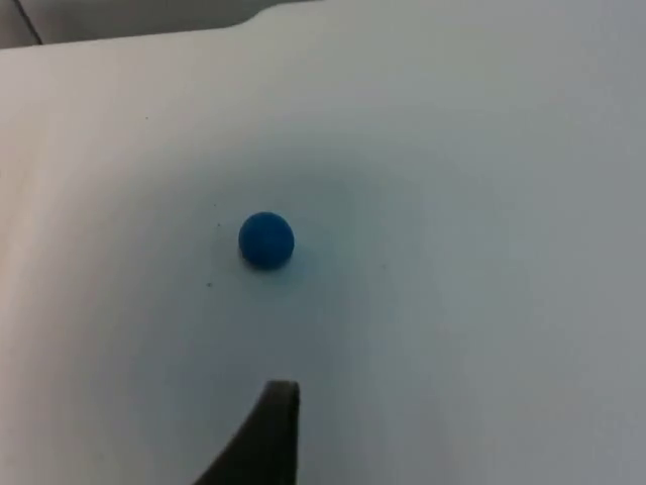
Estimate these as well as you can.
For the ball, the width is 42 millimeters.
